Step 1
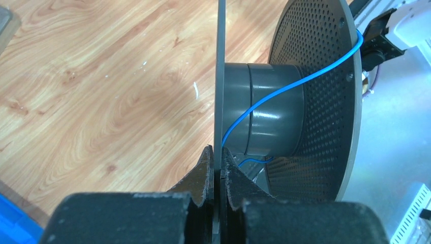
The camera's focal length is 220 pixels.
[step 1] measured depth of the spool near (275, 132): 6 inches
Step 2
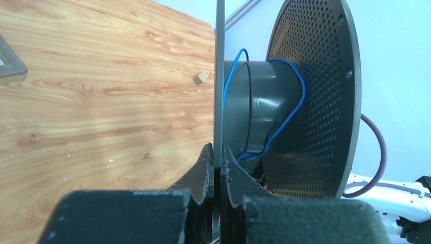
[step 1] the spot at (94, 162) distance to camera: 15 inches
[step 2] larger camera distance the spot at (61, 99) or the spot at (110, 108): the spot at (110, 108)
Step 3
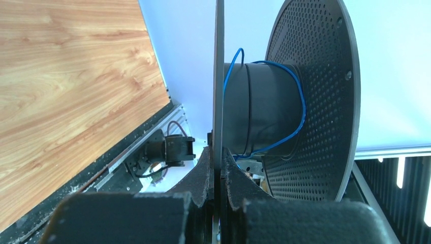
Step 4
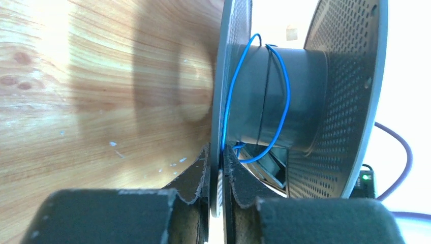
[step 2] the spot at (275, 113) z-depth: 7 inches
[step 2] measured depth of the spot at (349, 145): 4 inches
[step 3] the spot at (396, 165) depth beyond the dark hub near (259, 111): 135 inches
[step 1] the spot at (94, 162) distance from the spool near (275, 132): 13 inches
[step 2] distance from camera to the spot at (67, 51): 17 inches
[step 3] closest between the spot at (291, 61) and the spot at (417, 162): the spot at (291, 61)
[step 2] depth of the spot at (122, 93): 19 inches
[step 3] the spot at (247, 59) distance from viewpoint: 31 inches
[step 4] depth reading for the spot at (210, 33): 8 inches
